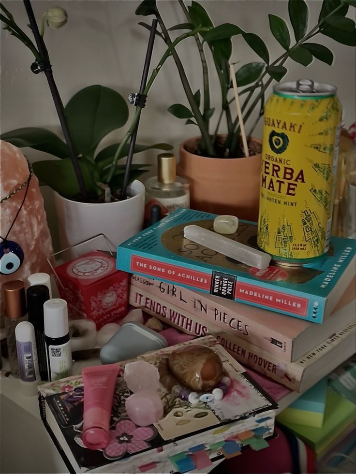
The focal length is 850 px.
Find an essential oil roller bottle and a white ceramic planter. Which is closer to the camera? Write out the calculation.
Essential oil roller bottle: at (14, 318), depth ≈ 78.1 cm
White ceramic planter: at (99, 220), depth ≈ 88.1 cm
Compare the depths: 78.1 < 88.1
Closer: essential oil roller bottle
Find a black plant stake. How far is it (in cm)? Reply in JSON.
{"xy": [138, 103], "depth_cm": 86.6}
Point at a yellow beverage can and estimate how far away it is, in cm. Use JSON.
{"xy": [298, 170], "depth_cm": 77.0}
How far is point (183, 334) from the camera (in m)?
0.844
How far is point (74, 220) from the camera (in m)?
0.885
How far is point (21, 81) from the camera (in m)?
0.907
